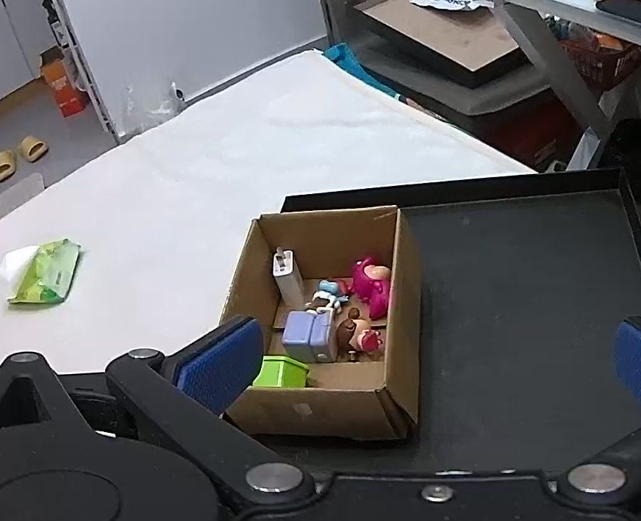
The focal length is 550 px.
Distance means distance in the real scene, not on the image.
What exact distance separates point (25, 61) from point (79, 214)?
2242mm

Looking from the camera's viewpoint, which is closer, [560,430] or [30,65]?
[560,430]

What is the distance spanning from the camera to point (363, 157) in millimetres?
744

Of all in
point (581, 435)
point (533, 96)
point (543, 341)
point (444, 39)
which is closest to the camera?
point (581, 435)

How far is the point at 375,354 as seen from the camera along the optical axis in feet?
1.692

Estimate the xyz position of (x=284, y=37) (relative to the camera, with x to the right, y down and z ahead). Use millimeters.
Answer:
(-155, -817, 1920)

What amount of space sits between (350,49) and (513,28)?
16.67 inches

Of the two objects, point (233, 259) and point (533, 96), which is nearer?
point (233, 259)

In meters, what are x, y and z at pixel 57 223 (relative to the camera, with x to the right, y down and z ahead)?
(-0.441, -0.046, 0.838)

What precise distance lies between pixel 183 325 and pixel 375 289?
0.232 meters

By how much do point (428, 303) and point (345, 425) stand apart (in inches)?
6.72

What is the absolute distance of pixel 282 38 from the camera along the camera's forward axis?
191.7cm

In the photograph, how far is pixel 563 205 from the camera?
58.0 cm

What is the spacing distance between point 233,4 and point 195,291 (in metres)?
1.444

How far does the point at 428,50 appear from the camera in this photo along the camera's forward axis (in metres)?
0.860

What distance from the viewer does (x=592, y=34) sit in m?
0.727

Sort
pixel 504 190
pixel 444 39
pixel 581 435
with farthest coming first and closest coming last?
pixel 444 39 → pixel 504 190 → pixel 581 435

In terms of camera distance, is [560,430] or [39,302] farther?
[39,302]

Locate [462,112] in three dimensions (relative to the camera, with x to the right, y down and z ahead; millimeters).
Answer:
(217, -229, 804)

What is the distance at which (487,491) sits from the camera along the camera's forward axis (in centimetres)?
5.7

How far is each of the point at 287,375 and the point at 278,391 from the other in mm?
57

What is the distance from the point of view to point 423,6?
3.270 feet

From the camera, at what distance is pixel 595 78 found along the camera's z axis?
0.746 metres
